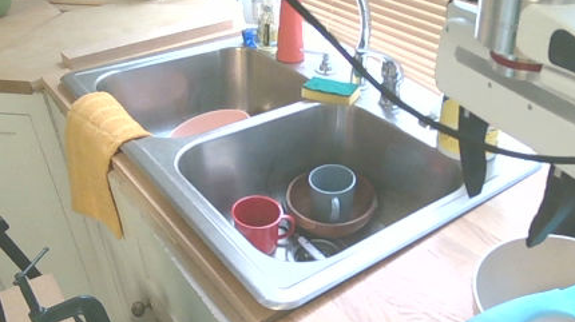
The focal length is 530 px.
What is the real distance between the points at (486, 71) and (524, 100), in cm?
4.6
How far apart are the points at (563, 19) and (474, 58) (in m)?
0.114
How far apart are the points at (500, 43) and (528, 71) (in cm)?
3.0
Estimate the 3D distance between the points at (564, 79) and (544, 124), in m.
0.049
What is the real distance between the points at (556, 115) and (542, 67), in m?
0.035
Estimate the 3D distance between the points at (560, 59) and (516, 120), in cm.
8.3
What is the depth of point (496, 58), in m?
0.393
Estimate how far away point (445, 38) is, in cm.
46.3
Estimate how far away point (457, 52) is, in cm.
45.7
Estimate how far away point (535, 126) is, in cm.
39.6
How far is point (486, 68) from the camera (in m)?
0.431
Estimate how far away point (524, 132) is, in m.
0.409
